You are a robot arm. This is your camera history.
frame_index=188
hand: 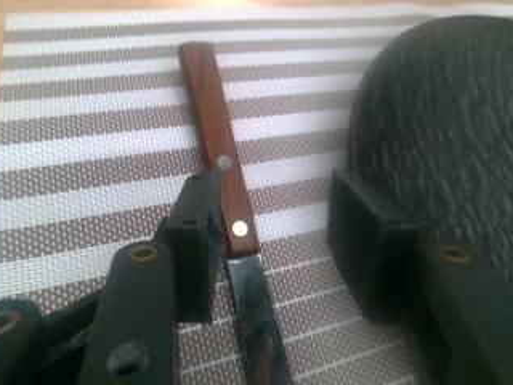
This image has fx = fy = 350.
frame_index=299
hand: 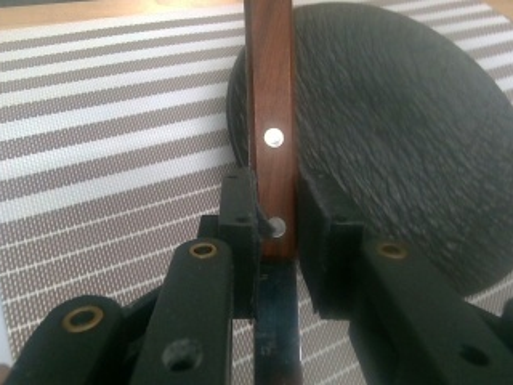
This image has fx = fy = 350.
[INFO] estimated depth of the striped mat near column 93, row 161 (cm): 18.5
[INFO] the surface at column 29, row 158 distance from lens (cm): 17.6
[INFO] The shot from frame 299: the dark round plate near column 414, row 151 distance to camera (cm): 23.5
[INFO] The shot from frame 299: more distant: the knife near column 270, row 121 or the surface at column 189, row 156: surface at column 189, row 156
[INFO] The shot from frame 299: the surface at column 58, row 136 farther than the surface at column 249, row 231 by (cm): 10.6
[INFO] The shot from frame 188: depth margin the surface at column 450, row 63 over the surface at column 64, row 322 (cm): 11.8
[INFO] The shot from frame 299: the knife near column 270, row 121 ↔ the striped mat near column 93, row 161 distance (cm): 12.4
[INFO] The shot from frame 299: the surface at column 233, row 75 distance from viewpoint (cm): 20.3
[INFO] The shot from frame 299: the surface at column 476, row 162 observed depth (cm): 23.8
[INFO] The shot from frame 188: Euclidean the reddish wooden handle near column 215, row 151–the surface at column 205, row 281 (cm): 7.3
